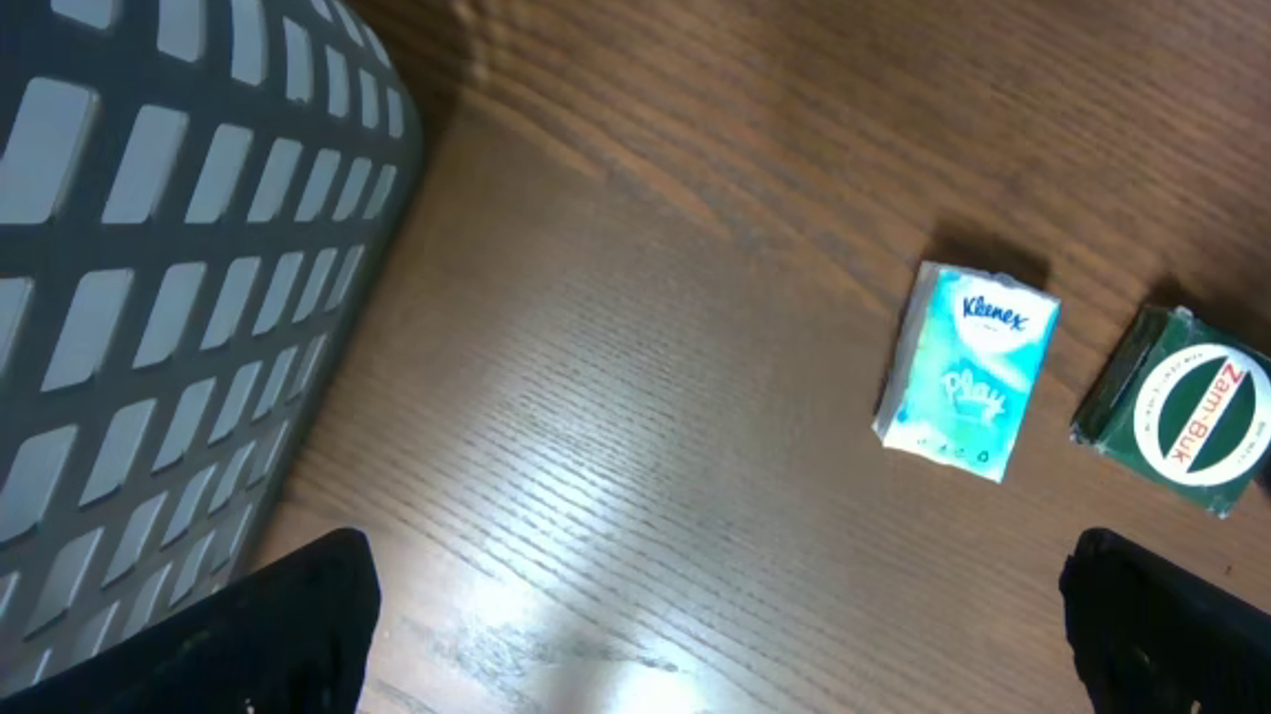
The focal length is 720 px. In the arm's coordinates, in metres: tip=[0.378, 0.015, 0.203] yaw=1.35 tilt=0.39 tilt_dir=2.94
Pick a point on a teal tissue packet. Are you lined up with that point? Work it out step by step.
Teal tissue packet: at (980, 319)
Going straight down, the gripper lands at: (715, 361)
Gap right in the picture ≈ 0.102 m
Gap up in the picture ≈ 0.022 m
Picture right, in the arm's axes = (cos(yaw), sin(yaw)) = (cos(1.35), sin(1.35)) = (0.219, 0.976)
Picture up, in the arm's axes = (-sin(yaw), cos(yaw)) = (-0.976, 0.219)
Move = gap right × picture right + gap up × picture up = 0.102 × (0.219, 0.976) + 0.022 × (-0.976, 0.219) = (0.001, 0.104) m
Goal = tip + move = (0.378, 0.015) + (0.001, 0.104) = (0.379, 0.119) m
Distance to move = √(0.001² + 0.104²) = 0.104 m
Lined up (within 0.02 m)? 0.104 ≥ 0.02, so no
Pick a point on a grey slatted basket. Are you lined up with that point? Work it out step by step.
Grey slatted basket: at (213, 131)
Going straight down, the gripper lands at: (715, 361)
Gap right in the picture ≈ -0.108 m
Gap up in the picture ≈ 0.069 m
Picture right, in the arm's axes = (cos(yaw), sin(yaw)) = (cos(1.35), sin(1.35)) = (0.219, 0.976)
Picture up, in the arm's axes = (-sin(yaw), cos(yaw)) = (-0.976, 0.219)
Move = gap right × picture right + gap up × picture up = -0.108 × (0.219, 0.976) + 0.069 × (-0.976, 0.219) = (-0.091, -0.090) m
Goal = tip + move = (0.378, 0.015) + (-0.091, -0.090) = (0.287, -0.075) m
Distance to move = √((-0.091)² + (-0.090)²) = 0.128 m
Lined up (within 0.02 m)? 0.128 ≥ 0.02, so no
